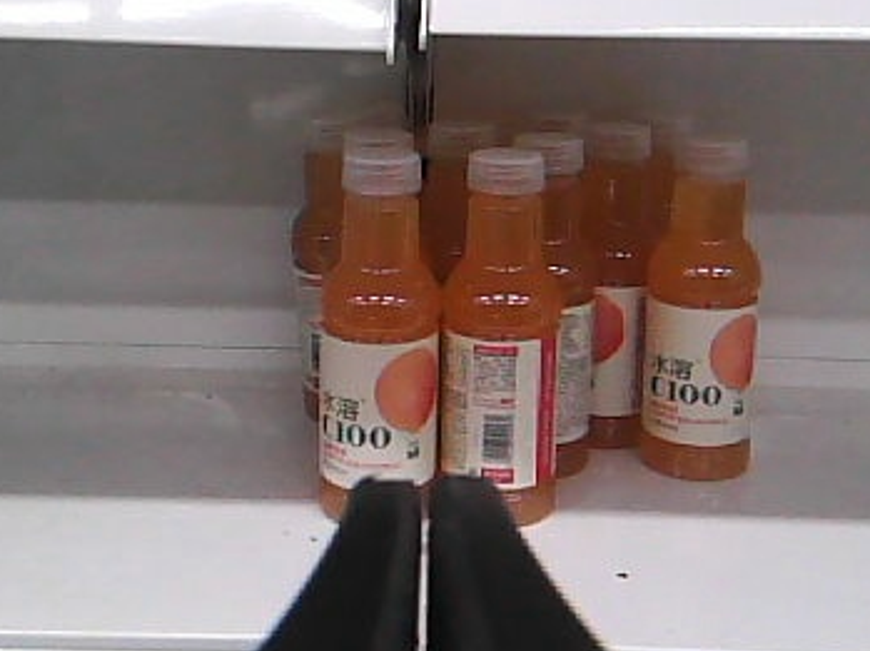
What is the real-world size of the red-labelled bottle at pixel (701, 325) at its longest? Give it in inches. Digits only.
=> 7.6
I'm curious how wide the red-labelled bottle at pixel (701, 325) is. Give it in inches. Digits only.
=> 2.3
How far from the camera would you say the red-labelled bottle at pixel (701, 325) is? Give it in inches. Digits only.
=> 27.0
